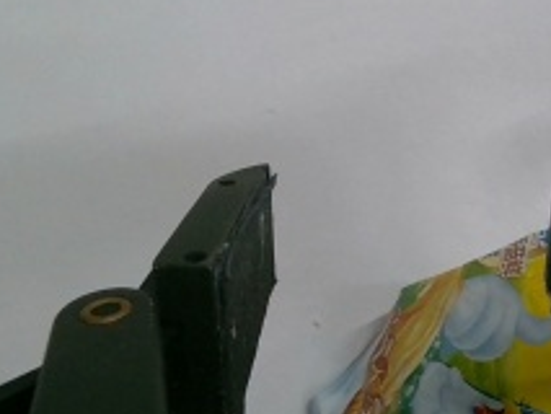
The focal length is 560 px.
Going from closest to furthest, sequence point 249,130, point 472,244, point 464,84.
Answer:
1. point 249,130
2. point 472,244
3. point 464,84

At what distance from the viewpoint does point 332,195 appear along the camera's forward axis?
246 millimetres

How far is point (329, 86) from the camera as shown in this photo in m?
0.27

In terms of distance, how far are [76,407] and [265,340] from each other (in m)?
0.15

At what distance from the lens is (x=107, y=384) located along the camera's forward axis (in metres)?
0.06

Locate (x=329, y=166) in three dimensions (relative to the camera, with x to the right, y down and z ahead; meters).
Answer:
(0.025, -0.018, 0.252)

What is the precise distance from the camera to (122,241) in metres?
0.20

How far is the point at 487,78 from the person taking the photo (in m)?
0.32

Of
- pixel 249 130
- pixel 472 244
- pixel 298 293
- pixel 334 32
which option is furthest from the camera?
pixel 334 32

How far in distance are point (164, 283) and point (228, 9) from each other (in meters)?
0.22

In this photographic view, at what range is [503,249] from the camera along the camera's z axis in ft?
0.56

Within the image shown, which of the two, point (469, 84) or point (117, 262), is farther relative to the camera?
point (469, 84)

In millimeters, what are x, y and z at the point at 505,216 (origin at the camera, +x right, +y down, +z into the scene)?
(121, 5, 282)

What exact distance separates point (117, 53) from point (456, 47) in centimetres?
19.6

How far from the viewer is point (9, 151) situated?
8.01 inches

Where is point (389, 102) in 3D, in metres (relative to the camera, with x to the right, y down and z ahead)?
(0.059, -0.054, 0.284)

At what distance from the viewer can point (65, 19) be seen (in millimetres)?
234

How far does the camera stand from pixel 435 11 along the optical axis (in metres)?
0.33

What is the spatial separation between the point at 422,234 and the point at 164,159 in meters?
0.12

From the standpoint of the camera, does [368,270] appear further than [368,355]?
Yes

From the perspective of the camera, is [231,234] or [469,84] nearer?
[231,234]

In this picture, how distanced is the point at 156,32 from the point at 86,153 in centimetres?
6.7
